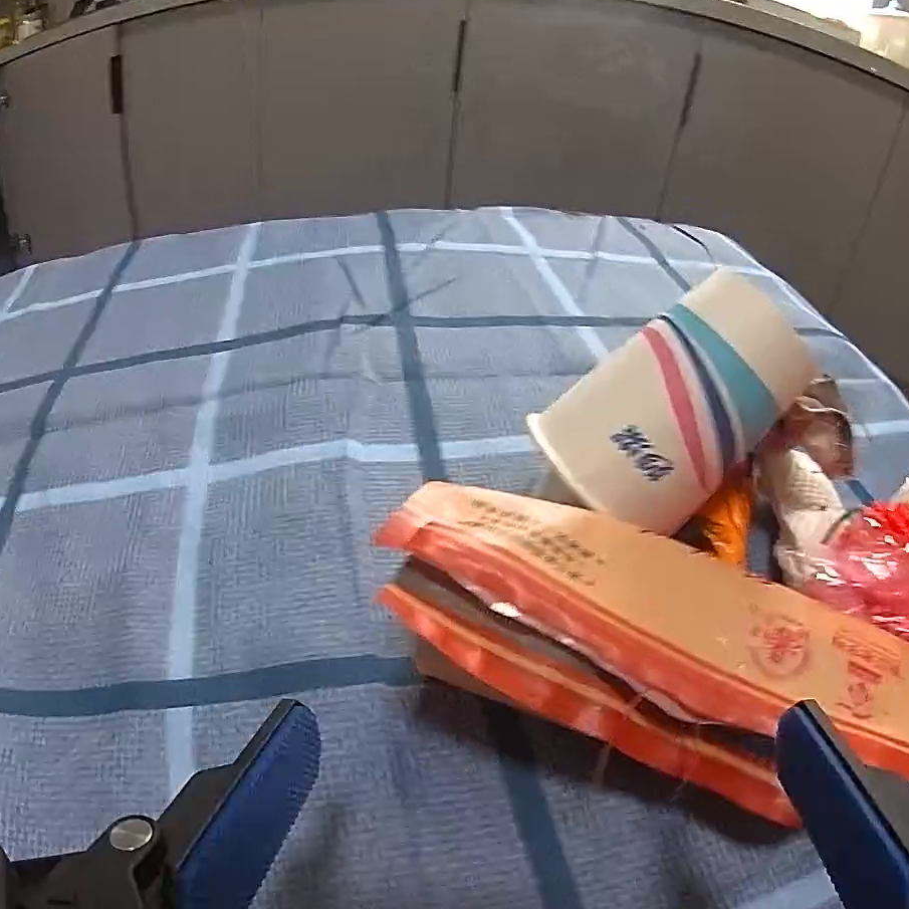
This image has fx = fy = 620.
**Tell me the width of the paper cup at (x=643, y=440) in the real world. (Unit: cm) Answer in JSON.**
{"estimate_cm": 5.2}

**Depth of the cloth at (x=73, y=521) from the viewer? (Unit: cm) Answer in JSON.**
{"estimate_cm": 20.5}

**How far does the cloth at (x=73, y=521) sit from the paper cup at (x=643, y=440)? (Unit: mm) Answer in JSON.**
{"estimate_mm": 230}

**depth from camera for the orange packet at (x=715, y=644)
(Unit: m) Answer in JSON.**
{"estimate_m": 0.151}

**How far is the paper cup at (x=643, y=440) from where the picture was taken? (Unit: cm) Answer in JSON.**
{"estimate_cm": 18.5}

